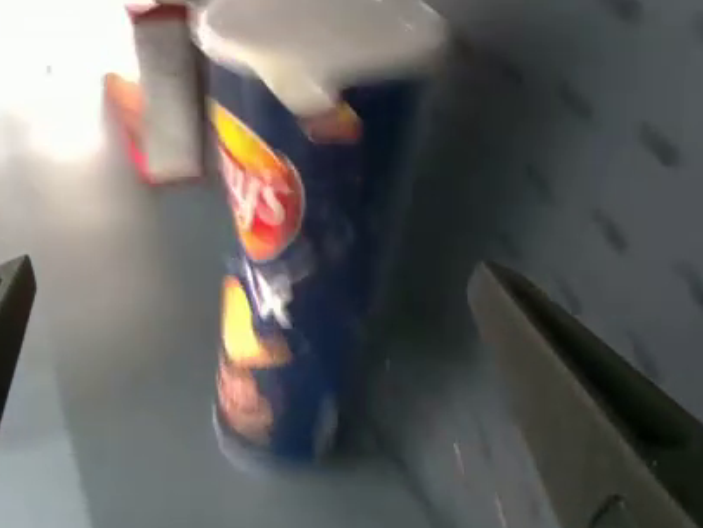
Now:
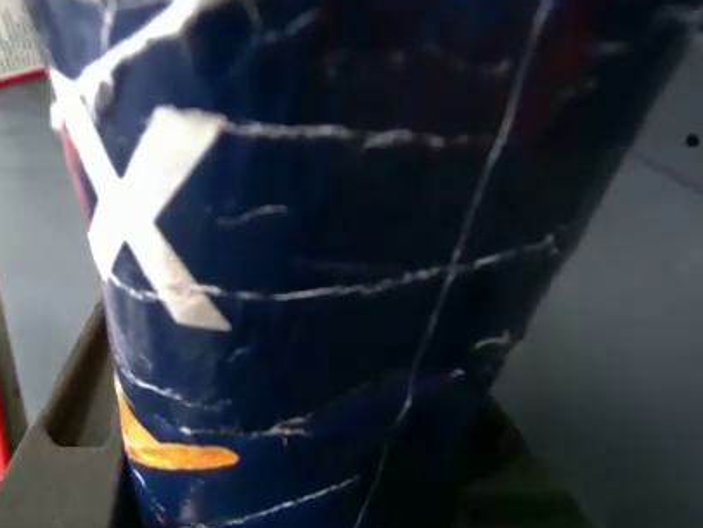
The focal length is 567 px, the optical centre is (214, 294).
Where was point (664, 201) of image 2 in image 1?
hidden
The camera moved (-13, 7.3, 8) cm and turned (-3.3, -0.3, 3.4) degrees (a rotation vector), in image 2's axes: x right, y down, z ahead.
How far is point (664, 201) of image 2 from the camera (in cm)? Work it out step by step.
In image 1: hidden, so can't triangulate
Estimated depth: about 25.2 cm
